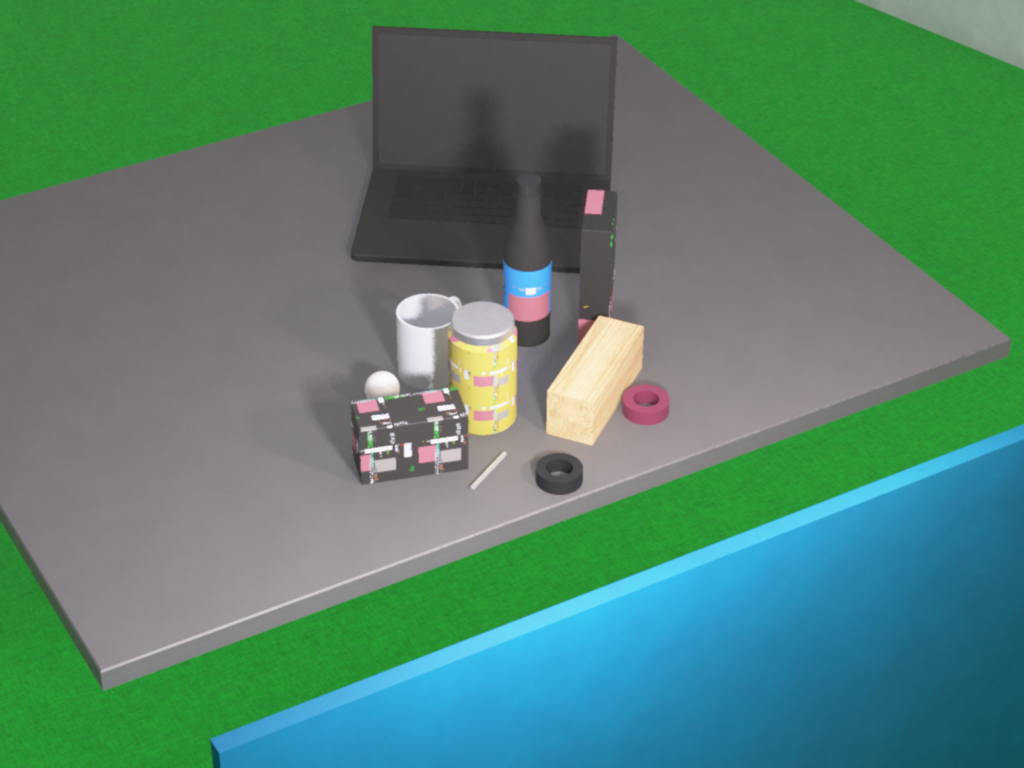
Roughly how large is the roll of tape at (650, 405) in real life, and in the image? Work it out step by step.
Real size ~ 5.7 cm
Edge pixels: (622, 405), (669, 405)
Apparent size = 669 - 622 = 47 px
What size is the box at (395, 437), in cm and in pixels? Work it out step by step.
Real size ~ 13.5 cm
Edge pixels: (352, 444), (467, 427)
Apparent size = sqrt((467 - 352)**2 + (444 - 427)**2) = 116 px
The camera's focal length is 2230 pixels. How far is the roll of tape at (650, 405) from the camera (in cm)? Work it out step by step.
Depth = focal length * real size / apparent size = 2230 * 5.7 / 47 = 270.4 cm
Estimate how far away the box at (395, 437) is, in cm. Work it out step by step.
Depth = focal length * real size / apparent size = 2230 * 13.5 / 116 = 259.5 cm
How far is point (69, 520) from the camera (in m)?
2.566
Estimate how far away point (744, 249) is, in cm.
303.4
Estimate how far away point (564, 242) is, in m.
3.023
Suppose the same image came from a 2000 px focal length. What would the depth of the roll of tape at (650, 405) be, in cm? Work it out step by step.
Depth = focal length * real size / apparent size = 2000 * 5.7 / 47 = 242.6 cm
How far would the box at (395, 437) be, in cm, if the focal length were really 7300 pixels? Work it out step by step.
Depth = focal length * real size / apparent size = 7300 * 13.5 / 116 = 849.6 cm
